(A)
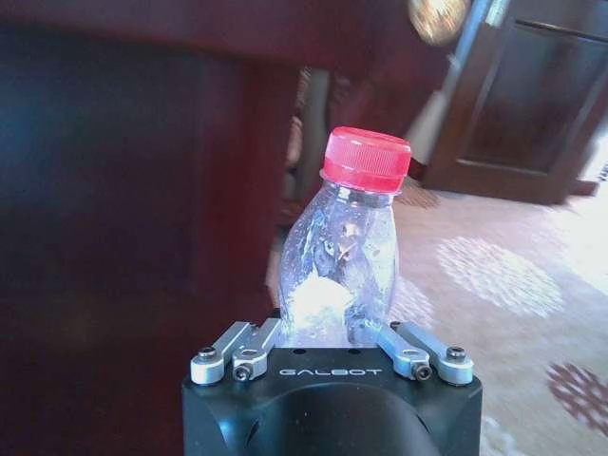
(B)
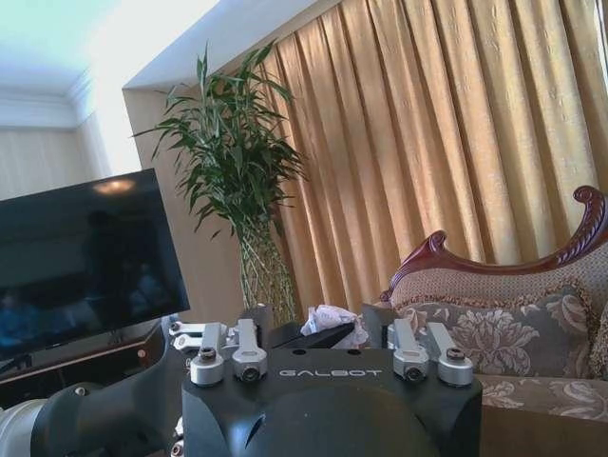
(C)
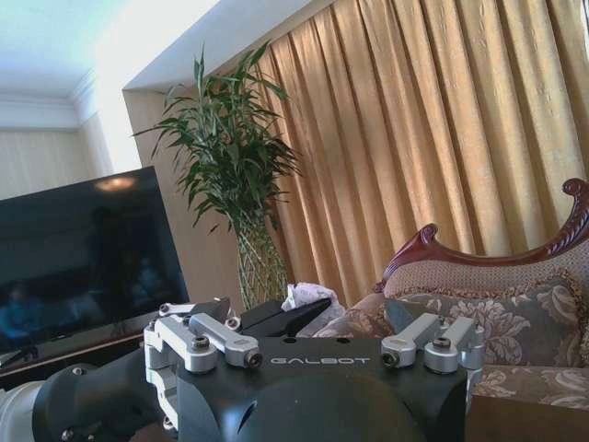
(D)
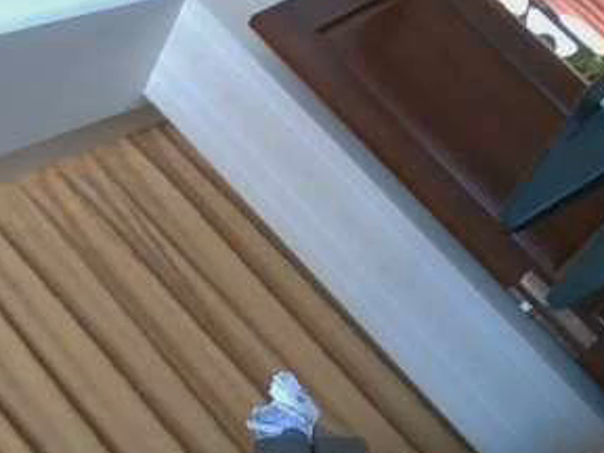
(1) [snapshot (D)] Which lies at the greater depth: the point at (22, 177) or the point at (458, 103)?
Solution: The point at (22, 177)
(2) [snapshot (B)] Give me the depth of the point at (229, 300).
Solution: Roughly 297.1 cm
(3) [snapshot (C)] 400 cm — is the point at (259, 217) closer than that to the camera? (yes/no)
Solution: Yes
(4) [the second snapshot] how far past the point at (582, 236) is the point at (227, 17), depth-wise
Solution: Roughly 67.3 cm
